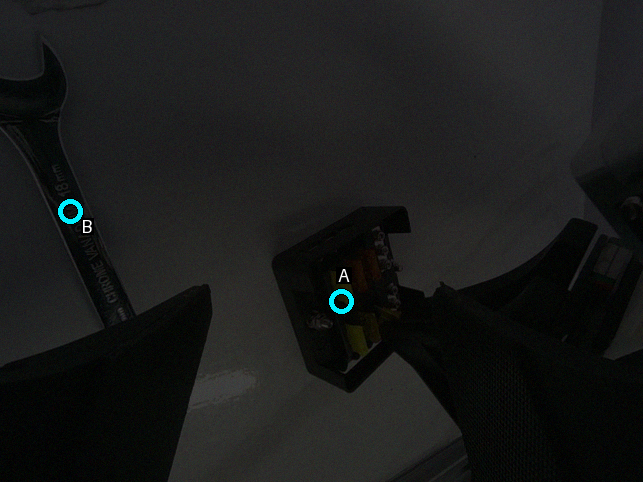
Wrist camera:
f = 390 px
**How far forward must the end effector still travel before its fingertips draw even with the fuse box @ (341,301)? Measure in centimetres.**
3.1 cm along the approach axis.

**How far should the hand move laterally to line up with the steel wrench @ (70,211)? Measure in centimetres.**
9.2 cm to the left, approximately.

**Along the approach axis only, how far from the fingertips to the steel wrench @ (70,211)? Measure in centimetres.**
About 2.5 cm.

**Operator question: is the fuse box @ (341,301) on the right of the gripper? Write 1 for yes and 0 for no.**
1

